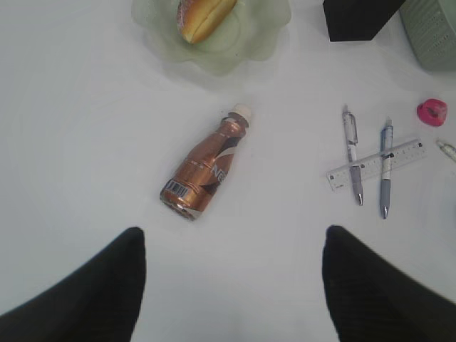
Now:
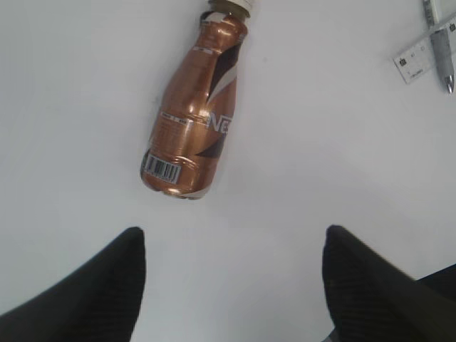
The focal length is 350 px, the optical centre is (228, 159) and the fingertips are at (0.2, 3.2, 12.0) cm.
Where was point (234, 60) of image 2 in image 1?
[234, 144]
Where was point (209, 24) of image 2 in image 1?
[226, 122]
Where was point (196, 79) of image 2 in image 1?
[212, 146]
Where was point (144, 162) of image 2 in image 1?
[166, 185]
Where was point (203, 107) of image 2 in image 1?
[212, 160]
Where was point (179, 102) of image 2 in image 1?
[199, 155]
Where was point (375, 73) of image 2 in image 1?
[315, 180]
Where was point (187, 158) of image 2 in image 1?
[195, 185]
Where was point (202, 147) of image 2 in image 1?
[205, 182]
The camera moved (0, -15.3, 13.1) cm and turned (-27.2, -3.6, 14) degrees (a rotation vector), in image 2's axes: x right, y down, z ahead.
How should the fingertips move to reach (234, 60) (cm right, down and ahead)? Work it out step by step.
Match in image 1: (234, 144)
Lens distortion: small
Without the rotation = (234, 144) rotated by (27.2, 3.6, -14) degrees = (232, -43)
Parallax in y = -43 - 60 = -103 px
Pixels from centre = -43 - 159 = -202 px
Depth = (focal length * move down - pixels from centre * move ahead) / parallax = (350 * (-15.3) - (-202) * 13.1) / (-103) = (-5355 - (-2646.2)) / (-103) = -2708.8 / (-103) = 26.3 cm
Right of the camera = (x - centre x) * depth / focal length = (234 - 228) * 26.3 / 350 = 0.5 cm
Down from the camera = (y - centre y) * depth / focal length = (60 - 159) * 26.3 / 350 = -7.4 cm
Offset = (right, down, depth) - fingertips = (0.5, -7.4, 26.3) - (0.2, 3.2, 12.0) = (0.3, -10.6, 14.3) cm
If I closed now, would that point be between the fingertips? no
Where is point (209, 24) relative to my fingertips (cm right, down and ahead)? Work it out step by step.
Match in image 1: (226, 122)
Lens distortion: small
Without the rotation = (226, 122) rotated by (27.2, 3.6, -14) degrees = (216, -69)
Parallax in y = -69 - 24 = -93 px
Pixels from centre = -69 - 159 = -228 px
Depth = (focal length * move down - pixels from centre * move ahead) / parallax = (350 * (-15.3) - (-228) * 13.1) / (-93) = (-5355 - (-2986.8)) / (-93) = -2368.2 / (-93) = 25.5 cm
Right of the camera = (x - centre x) * depth / focal length = (209 - 228) * 25.5 / 350 = -1.4 cm
Down from the camera = (y - centre y) * depth / focal length = (24 - 159) * 25.5 / 350 = -9.8 cm
Offset = (right, down, depth) - fingertips = (-1.4, -9.8, 25.5) - (0.2, 3.2, 12.0) = (-1.6, -13.0, 13.5) cm
If I closed now, would that point be between the fingertips? no
